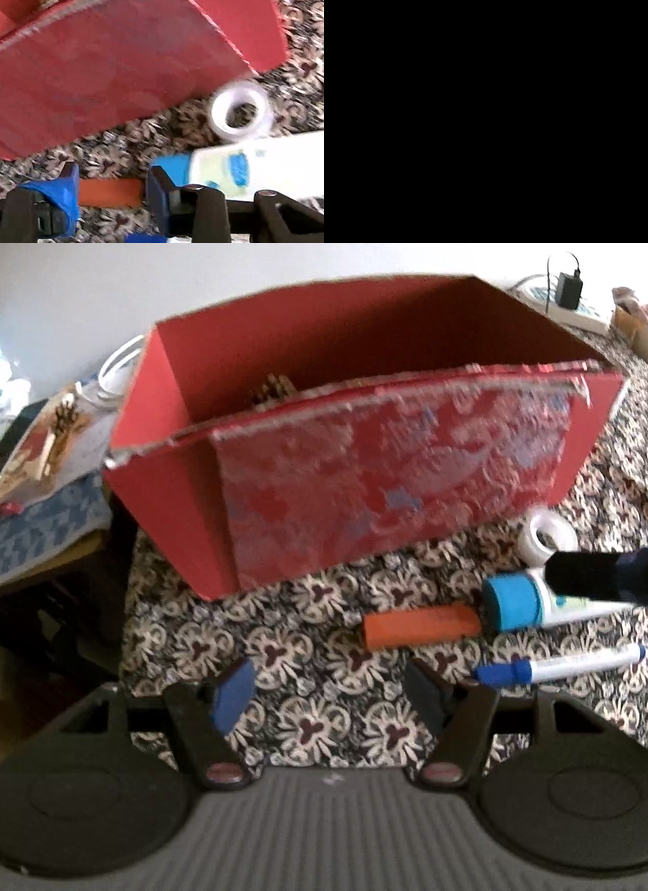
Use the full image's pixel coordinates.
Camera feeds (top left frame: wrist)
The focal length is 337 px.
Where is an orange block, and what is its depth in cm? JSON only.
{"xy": [110, 191], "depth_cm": 23.7}
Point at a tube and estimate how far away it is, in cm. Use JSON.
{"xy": [264, 163], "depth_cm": 17.6}
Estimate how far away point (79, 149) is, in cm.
28.8
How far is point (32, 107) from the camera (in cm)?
24.8
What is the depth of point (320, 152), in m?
0.16
